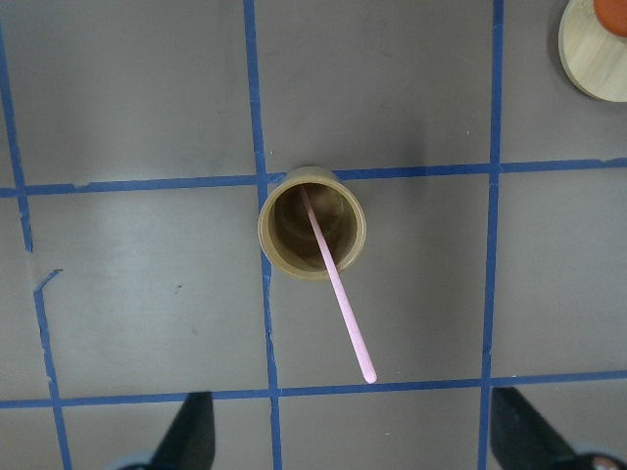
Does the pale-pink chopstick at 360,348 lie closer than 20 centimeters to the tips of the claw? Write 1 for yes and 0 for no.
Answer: 1
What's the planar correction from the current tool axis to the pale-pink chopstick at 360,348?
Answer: right by 1.5 centimeters, down by 2.3 centimeters
